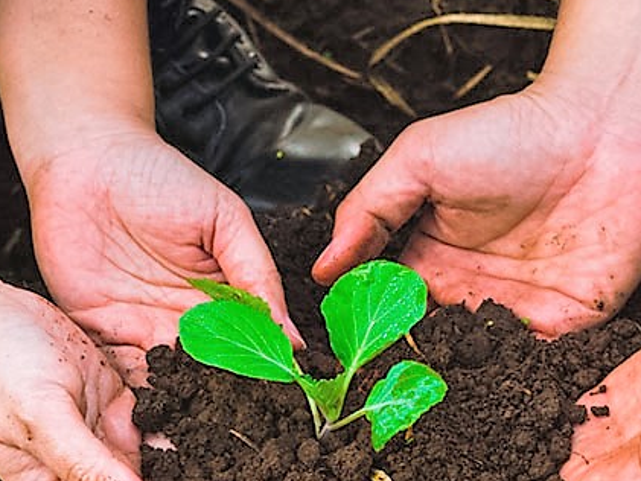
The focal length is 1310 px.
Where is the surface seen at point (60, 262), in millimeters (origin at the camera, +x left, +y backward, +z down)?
(341, -1732, 29)

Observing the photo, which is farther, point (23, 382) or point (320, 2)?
point (320, 2)

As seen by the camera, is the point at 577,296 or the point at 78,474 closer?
the point at 78,474

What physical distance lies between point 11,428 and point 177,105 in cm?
102

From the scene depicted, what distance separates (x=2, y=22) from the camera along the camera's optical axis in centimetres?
192

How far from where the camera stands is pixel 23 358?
4.76ft

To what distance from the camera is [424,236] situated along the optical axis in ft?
6.01

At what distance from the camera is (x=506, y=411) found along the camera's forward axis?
156cm

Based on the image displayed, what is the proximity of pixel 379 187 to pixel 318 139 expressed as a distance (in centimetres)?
57

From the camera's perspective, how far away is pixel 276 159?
2.26 meters

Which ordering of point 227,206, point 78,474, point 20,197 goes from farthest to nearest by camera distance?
point 20,197 → point 227,206 → point 78,474

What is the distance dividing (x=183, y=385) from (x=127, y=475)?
250mm

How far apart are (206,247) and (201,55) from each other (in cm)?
76

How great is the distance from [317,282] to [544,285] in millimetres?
310

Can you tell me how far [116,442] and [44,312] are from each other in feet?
0.58

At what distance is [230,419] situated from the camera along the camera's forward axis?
5.14ft

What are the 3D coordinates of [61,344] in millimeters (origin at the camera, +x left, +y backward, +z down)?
(298, -1519, 120)

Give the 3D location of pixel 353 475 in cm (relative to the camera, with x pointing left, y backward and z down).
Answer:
(-4, -149, 27)

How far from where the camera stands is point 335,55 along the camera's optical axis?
2758 mm

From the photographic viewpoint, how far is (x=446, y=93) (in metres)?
2.67

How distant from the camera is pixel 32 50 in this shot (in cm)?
189

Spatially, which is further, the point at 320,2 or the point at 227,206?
the point at 320,2

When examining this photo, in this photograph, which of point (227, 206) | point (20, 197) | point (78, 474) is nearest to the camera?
point (78, 474)
